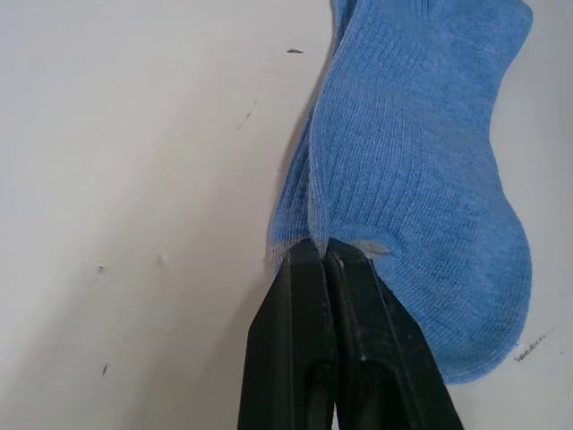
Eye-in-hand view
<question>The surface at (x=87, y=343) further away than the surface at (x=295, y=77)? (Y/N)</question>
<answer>N.</answer>
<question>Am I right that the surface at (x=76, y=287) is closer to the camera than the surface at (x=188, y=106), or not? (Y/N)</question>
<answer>Y.</answer>
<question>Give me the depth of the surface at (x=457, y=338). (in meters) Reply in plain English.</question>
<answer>Measured from the camera, the surface at (x=457, y=338) is 0.099 m away.</answer>
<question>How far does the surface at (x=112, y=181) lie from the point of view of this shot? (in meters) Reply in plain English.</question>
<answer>The distance from the camera to the surface at (x=112, y=181) comes out to 0.115 m.</answer>
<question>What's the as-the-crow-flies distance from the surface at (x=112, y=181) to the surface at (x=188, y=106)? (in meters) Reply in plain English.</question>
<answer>From the surface at (x=112, y=181) to the surface at (x=188, y=106) it is 0.038 m.</answer>
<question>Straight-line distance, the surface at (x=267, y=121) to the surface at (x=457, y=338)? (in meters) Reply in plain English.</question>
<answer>The surface at (x=267, y=121) and the surface at (x=457, y=338) sit about 0.094 m from each other.</answer>
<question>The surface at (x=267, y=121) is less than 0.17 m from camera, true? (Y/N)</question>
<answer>Y.</answer>
